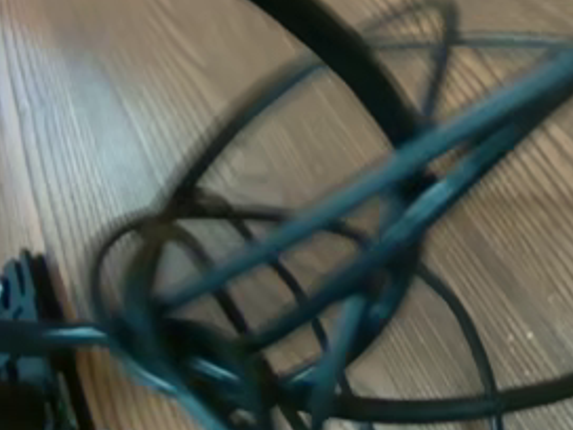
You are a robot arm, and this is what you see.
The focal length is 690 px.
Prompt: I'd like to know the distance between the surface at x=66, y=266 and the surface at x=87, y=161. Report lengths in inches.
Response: 3.8

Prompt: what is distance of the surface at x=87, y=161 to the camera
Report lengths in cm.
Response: 61.5

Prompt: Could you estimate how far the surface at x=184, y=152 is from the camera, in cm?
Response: 55.2

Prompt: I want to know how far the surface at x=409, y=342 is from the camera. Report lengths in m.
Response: 0.389

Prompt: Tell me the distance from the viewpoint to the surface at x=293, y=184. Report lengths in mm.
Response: 479

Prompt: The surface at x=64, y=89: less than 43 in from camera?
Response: Yes

